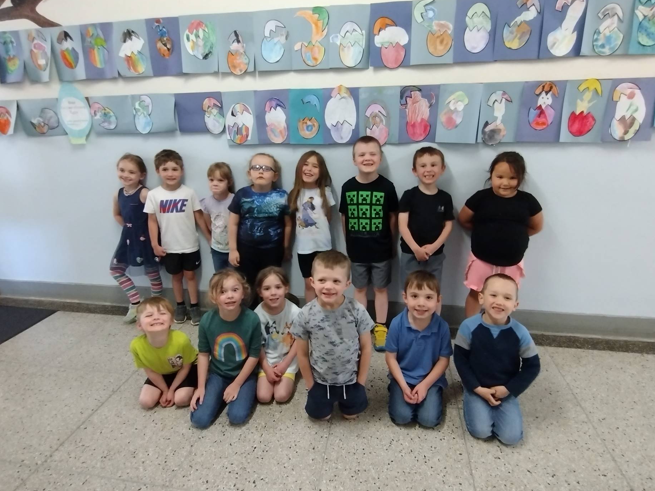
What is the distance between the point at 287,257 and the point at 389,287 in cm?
62

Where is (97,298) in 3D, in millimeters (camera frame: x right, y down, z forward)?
(-1606, 370, 2751)

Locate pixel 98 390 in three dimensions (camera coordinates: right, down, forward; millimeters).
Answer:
(-1079, 683, 1854)

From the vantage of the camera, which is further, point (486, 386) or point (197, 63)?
point (197, 63)

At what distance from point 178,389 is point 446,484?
3.77 feet

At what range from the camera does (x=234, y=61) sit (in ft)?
6.68

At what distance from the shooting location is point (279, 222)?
2.14 metres

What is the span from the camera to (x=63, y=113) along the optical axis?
7.72ft

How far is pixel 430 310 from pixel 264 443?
819 mm

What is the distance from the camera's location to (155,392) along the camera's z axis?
1.73 meters

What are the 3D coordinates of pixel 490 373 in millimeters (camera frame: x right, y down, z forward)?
(630, 493, 1501)

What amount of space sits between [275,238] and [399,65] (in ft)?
3.51

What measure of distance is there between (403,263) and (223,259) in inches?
41.0

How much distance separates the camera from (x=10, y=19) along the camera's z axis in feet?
7.48

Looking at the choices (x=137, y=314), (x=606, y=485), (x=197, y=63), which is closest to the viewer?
(x=606, y=485)

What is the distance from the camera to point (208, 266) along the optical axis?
8.07 feet

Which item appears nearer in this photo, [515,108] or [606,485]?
[606,485]

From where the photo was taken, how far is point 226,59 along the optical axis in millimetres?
2044

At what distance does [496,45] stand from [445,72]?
238 millimetres

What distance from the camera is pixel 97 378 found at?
194 centimetres

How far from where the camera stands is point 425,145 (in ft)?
6.52

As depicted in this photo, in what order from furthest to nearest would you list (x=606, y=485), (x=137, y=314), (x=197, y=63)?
(x=197, y=63) → (x=137, y=314) → (x=606, y=485)
